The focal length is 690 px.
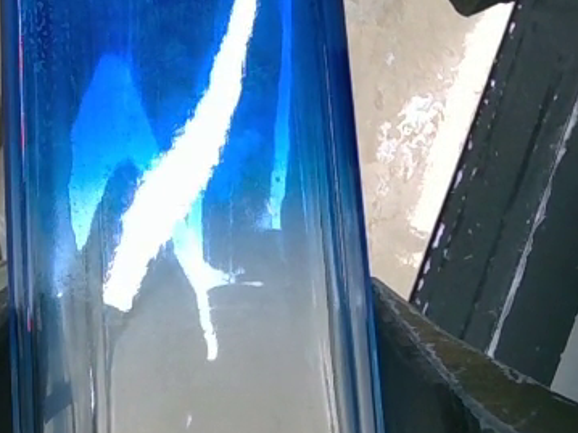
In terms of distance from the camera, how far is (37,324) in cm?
11.1

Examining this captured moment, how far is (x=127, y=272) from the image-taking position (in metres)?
0.112

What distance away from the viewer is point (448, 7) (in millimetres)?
501

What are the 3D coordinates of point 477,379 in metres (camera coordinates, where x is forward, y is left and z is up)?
(0.092, -0.024, -0.021)

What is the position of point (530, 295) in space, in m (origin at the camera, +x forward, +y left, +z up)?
(0.505, -0.169, -0.055)

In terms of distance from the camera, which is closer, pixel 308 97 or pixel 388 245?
pixel 308 97

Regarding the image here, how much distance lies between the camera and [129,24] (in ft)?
0.376

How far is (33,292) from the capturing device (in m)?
0.111

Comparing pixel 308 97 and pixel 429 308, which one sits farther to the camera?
pixel 429 308

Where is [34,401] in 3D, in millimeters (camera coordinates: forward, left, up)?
(109, 41, -29)

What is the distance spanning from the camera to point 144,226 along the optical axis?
11.3 cm

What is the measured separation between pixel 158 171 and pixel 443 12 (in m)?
0.434

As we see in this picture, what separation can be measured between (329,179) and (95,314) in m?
0.044

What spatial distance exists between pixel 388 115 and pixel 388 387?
0.409m

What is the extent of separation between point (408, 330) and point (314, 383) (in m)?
0.017

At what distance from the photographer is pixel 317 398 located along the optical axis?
0.365 ft

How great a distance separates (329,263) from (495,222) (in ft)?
1.362

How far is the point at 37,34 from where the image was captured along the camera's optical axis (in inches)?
4.54

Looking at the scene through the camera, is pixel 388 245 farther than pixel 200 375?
Yes

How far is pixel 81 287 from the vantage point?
0.366ft

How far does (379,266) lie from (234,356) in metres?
0.404
